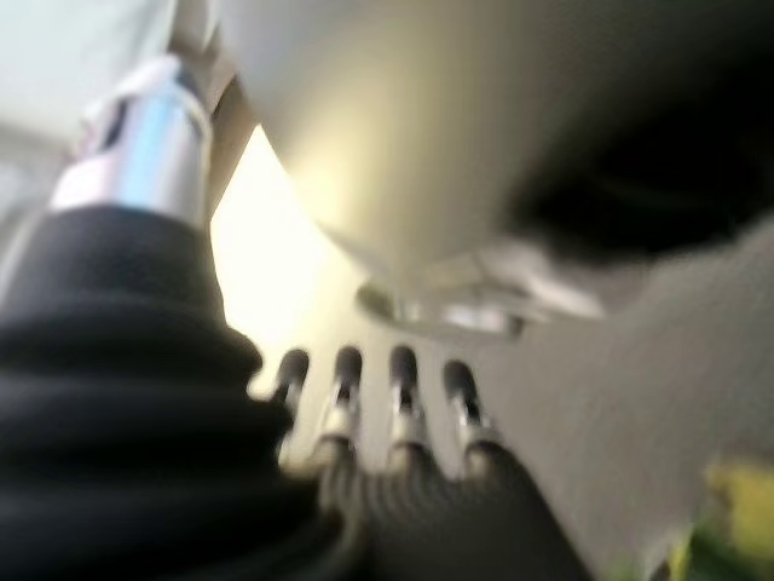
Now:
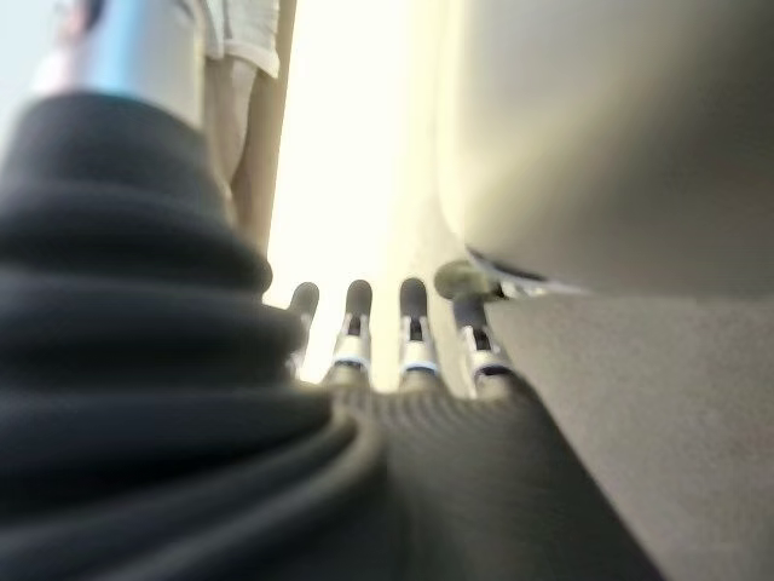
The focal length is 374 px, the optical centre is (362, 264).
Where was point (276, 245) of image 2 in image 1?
[247, 177]
